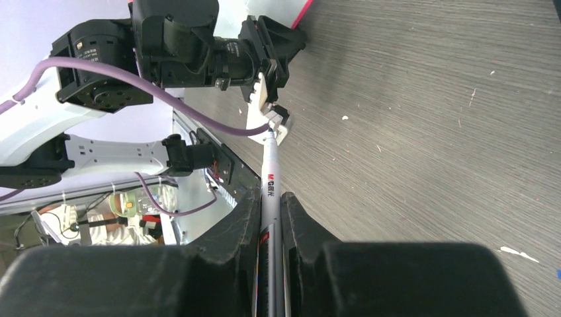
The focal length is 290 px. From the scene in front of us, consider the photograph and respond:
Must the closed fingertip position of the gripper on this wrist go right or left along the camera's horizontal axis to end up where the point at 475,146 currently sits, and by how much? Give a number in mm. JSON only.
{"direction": "right", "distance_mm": 193}

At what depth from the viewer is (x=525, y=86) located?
0.773 ft

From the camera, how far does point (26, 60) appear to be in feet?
2.19

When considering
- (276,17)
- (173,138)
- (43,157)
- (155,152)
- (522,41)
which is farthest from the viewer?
(173,138)

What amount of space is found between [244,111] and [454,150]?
16.00 inches

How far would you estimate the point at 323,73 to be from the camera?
16.11 inches

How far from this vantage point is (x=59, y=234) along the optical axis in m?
0.87

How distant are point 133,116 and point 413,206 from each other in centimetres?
84.0

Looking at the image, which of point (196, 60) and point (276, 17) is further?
point (276, 17)

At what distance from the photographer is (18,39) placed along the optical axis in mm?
645

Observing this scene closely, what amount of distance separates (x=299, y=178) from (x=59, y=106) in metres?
0.34

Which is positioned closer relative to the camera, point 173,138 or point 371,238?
point 371,238

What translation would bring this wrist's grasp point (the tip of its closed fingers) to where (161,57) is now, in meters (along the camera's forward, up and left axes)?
(0.135, 0.122, 0.112)

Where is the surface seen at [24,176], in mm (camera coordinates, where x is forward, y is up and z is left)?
(380, -20, 338)

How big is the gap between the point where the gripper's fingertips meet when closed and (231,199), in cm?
56.4

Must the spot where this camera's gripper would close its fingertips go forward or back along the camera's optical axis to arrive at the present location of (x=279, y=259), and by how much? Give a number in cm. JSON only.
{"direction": "back", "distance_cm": 4.3}

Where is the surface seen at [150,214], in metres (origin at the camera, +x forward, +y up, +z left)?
(1.044, -0.191, 0.463)

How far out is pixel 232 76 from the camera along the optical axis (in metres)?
0.34

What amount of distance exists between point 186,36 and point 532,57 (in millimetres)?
292

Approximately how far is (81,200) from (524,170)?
3.427 ft

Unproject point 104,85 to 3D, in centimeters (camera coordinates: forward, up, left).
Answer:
(27.9, 7.6, 16.9)

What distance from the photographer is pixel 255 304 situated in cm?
9.5

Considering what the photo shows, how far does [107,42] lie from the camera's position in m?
0.28

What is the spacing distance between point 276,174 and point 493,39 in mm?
242

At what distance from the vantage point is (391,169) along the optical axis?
1.134 feet

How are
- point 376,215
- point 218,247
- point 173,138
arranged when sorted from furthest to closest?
point 173,138, point 376,215, point 218,247
